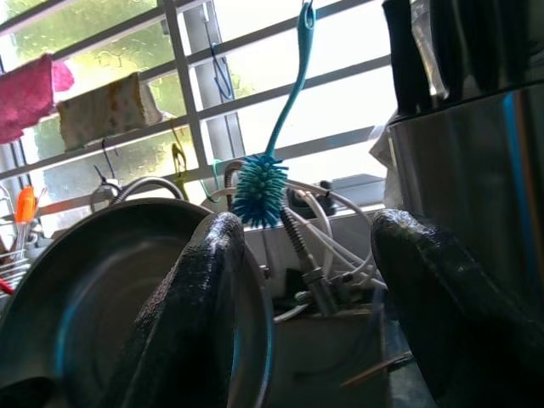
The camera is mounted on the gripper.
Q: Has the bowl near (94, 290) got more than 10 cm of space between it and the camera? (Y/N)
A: Y
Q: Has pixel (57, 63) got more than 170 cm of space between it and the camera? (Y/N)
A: N
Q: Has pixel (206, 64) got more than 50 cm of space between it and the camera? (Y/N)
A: Y
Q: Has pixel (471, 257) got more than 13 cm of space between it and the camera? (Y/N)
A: N
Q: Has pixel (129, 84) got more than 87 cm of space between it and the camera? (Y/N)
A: N
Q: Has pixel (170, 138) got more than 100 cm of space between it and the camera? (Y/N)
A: N
